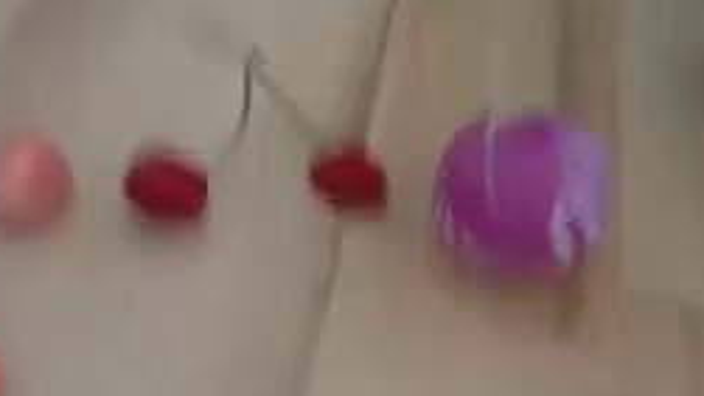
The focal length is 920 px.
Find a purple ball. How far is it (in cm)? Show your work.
Location: (525, 195)
Edge pixels: (432, 193), (609, 202)
Size in pixels = sqrt((609 - 432)^2 + (202 - 193)^2) = 177 px
True size: about 5.4 cm
Depth = focal length * true size / size in pixels = 920 * 5.4 / 177 = 28.1 cm
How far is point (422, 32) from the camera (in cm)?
36.2
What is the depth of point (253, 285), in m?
0.285
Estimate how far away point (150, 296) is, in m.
0.277
